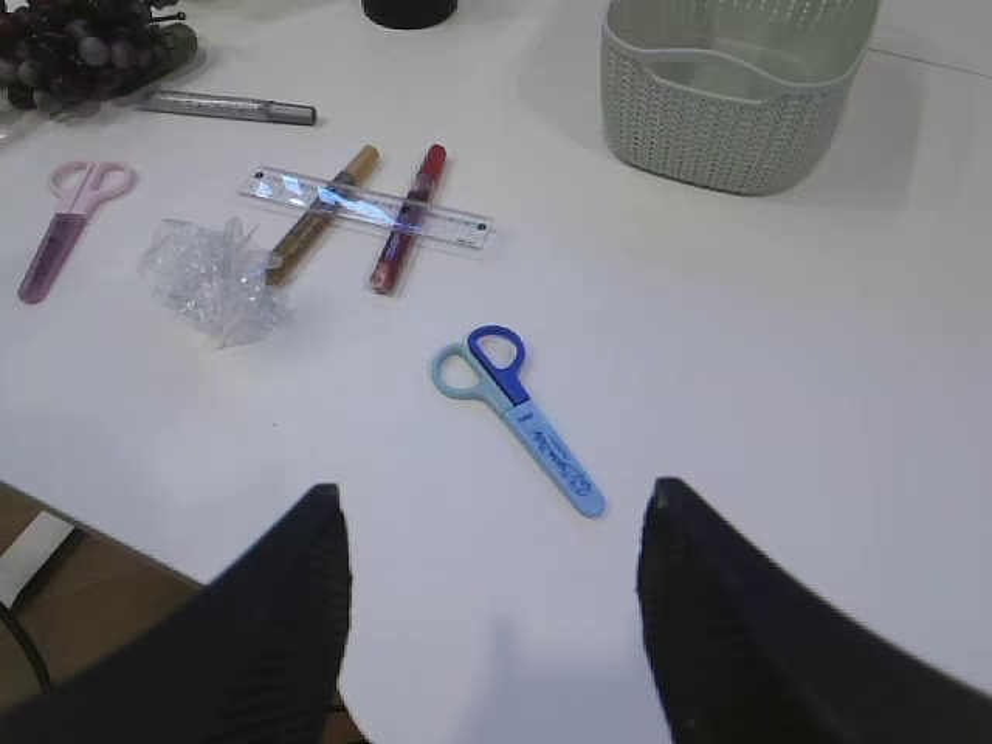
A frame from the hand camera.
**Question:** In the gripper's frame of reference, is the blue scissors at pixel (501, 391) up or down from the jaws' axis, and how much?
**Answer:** 11.4 cm down

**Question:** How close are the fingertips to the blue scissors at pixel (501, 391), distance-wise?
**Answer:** 27.5 cm

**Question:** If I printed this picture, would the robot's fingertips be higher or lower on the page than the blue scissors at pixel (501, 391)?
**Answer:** lower

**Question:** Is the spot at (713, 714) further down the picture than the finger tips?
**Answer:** yes

